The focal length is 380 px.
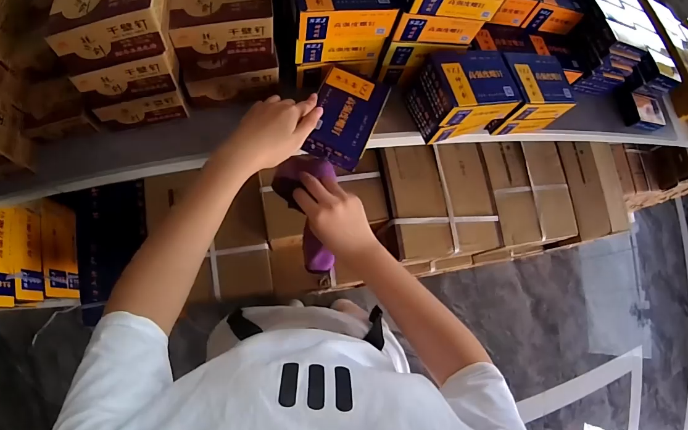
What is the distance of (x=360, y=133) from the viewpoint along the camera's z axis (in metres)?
0.51

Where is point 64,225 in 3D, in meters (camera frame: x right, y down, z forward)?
(-1.106, 0.022, 1.210)

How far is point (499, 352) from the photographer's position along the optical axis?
1711 mm

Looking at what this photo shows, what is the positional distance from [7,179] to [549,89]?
3.128ft

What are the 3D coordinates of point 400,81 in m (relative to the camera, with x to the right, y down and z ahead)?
(0.097, -0.220, 0.595)

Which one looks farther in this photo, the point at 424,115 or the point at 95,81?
the point at 424,115

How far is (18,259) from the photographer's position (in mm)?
871

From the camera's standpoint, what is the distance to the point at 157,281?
0.35 meters

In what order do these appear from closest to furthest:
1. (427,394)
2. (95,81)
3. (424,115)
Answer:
(427,394) → (95,81) → (424,115)

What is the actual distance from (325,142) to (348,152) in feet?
0.11

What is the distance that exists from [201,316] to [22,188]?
3.385ft

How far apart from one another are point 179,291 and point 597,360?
91.13 inches

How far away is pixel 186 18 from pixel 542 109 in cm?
53.1

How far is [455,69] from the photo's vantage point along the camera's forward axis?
48.9cm

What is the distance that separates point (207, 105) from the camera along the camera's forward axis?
0.53m

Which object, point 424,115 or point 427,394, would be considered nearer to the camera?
point 427,394

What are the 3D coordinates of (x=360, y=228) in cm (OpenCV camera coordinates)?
(2.1, 1.7, 47.9)

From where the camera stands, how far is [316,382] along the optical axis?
29.0 centimetres

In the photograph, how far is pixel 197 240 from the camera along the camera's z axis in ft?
1.23

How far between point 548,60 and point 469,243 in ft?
1.52

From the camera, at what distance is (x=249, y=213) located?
80.9cm

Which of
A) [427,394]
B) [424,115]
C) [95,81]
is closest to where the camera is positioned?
[427,394]
